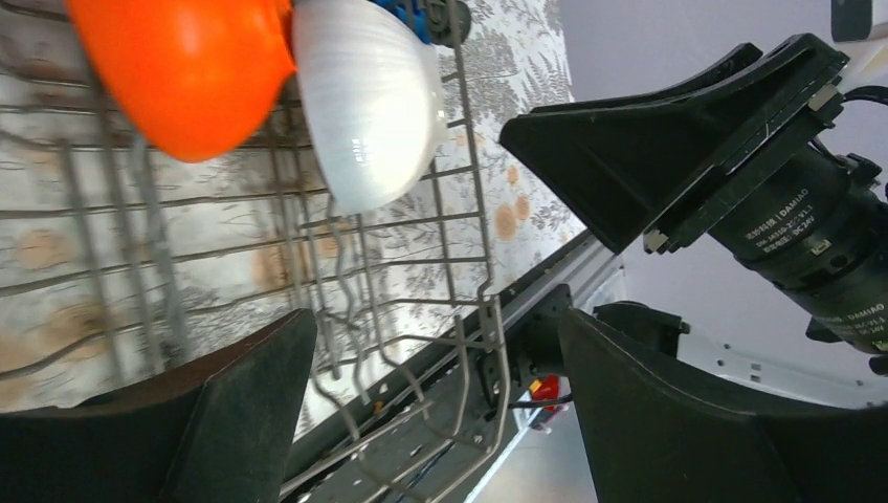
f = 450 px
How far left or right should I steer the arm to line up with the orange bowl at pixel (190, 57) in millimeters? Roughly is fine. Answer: 91 to the left
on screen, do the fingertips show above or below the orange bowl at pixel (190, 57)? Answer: below
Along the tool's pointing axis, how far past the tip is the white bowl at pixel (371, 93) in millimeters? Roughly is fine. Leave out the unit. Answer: 110
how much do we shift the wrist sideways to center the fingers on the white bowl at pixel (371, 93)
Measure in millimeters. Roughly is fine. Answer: 33 to the left
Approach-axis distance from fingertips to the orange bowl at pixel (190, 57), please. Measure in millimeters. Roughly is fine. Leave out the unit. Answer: 77
